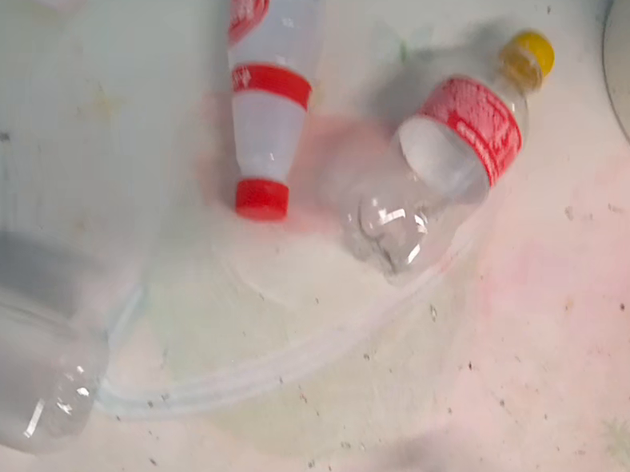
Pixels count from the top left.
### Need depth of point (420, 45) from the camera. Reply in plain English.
About 367 millimetres from the camera.

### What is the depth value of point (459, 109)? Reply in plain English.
Roughly 286 millimetres.

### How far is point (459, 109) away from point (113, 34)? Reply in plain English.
Close to 227 millimetres.

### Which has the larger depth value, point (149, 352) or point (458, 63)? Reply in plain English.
Point (458, 63) is the more distant one.

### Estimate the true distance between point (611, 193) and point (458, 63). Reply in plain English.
Roughly 128 millimetres in a straight line.

